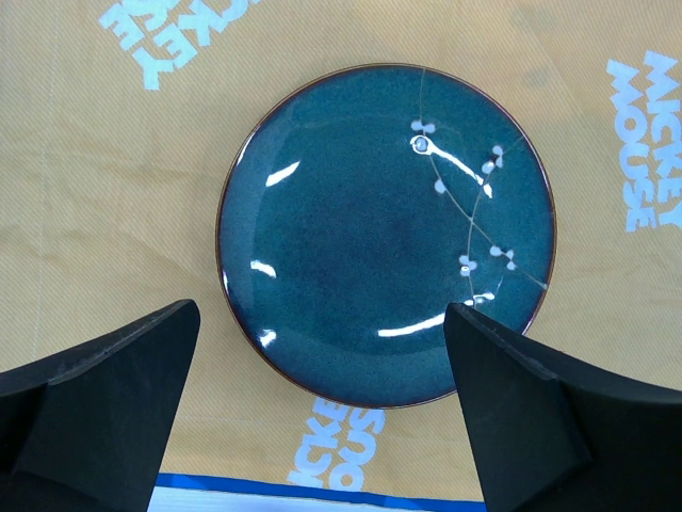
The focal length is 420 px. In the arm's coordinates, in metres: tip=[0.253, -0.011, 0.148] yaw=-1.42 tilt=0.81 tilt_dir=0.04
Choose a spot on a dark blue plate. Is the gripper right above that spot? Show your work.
Dark blue plate: pixel (385, 224)
Spot straight below the gripper: (307, 274)
Gap right in the image: about 0.051 m
Gap up in the image: about 0.033 m
Image right, in the arm's axes = (cos(yaw), sin(yaw)) = (cos(-1.42), sin(-1.42)) = (0.150, -0.989)
Image up, in the arm's axes = (-sin(yaw), cos(yaw)) = (0.989, 0.150)
Move = gap right * image right + gap up * image up = 0.051 * (0.150, -0.989) + 0.033 * (0.989, 0.150) = (0.040, -0.045) m
Target = tip + move = (0.253, -0.011) + (0.040, -0.045) = (0.293, -0.056) m
Length of the move = sqrt(0.040^2 + (-0.045)^2) = 0.060 m
Lined up (within 0.02 m)? 0.060 >= 0.02, so no
